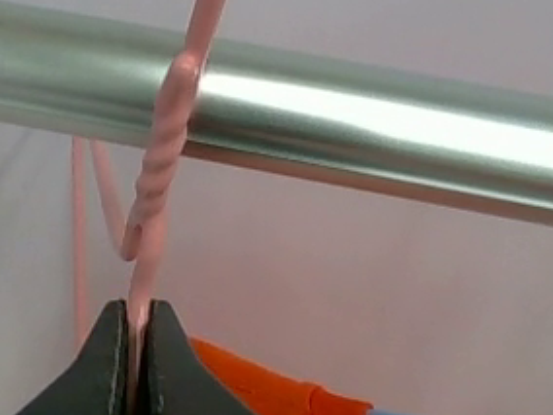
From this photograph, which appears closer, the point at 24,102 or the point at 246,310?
the point at 24,102

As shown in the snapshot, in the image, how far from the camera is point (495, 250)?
1.398ft

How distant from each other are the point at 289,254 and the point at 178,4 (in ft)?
0.502

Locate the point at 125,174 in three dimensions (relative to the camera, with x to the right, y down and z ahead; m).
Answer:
(-0.077, -0.017, 0.383)

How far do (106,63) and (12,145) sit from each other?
276 mm

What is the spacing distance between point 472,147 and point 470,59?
248mm

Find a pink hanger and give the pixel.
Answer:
(187, 84)

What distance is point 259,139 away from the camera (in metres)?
0.122

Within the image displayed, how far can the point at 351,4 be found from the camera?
0.339 m

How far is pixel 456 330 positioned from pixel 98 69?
0.381 meters

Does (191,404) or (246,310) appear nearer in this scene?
(191,404)

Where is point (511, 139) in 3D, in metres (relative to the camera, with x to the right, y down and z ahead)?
(0.035, -0.010, 0.122)

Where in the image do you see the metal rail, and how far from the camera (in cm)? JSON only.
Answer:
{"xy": [392, 125], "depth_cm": 12.1}

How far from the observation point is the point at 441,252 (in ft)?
1.396

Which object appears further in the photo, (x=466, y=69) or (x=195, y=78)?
(x=466, y=69)

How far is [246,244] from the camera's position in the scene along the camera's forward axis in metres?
0.417

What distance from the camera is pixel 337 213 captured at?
1.335 feet

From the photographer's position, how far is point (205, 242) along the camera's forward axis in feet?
1.362

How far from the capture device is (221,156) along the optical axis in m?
0.125
